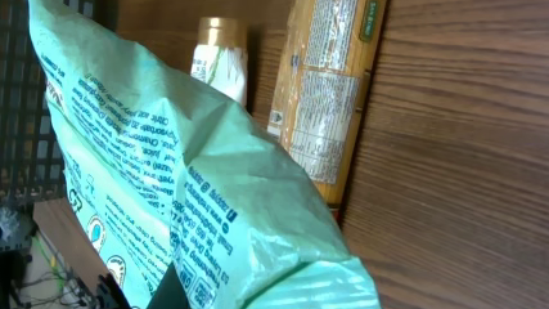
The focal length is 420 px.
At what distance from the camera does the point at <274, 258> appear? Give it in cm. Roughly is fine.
7 cm
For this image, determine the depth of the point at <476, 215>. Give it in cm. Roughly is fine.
28 cm
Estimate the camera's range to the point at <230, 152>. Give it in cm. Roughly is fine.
8 cm
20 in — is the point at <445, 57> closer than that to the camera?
Yes
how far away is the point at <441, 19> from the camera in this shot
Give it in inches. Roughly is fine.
12 in
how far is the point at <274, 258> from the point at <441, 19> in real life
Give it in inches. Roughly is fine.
11 in
